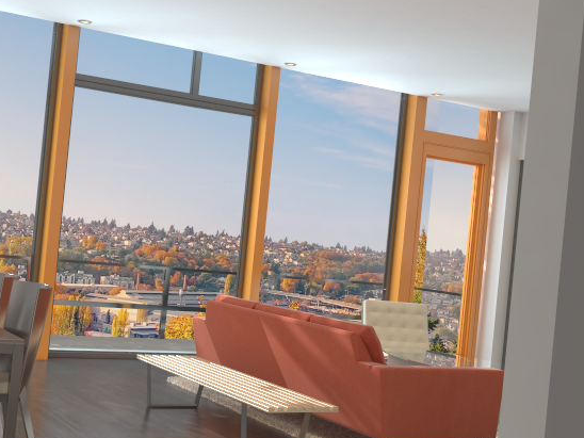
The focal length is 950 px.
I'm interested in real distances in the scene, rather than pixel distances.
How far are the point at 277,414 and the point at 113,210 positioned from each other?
3203 mm

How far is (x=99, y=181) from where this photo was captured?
922cm

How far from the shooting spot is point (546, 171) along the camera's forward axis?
341 centimetres

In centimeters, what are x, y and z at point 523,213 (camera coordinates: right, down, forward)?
(85, -2, 348)

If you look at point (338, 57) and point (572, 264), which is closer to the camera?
point (572, 264)

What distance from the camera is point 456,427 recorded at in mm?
5919

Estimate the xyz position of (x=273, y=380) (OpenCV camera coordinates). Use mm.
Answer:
(-134, 1153, 6709)

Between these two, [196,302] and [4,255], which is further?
[196,302]

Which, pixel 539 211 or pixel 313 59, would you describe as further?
pixel 313 59

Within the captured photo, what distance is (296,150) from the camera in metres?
10.4

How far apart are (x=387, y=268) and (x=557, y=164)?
25.4 feet

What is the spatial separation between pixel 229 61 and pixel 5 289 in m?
5.07

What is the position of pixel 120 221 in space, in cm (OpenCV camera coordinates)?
(-170, 2, 934)

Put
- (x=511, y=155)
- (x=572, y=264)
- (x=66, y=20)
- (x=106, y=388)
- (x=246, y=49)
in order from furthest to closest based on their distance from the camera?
(x=511, y=155) > (x=246, y=49) > (x=66, y=20) > (x=106, y=388) > (x=572, y=264)

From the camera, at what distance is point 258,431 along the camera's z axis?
650 cm

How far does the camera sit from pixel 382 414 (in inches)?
221

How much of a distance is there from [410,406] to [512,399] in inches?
91.4

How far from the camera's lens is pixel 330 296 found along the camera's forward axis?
10674mm

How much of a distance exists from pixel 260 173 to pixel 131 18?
7.71ft

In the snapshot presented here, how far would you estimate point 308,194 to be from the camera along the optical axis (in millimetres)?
10479

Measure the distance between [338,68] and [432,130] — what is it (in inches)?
76.9

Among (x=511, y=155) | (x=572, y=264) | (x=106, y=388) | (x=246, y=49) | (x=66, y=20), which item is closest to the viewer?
(x=572, y=264)

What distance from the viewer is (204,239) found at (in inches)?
387
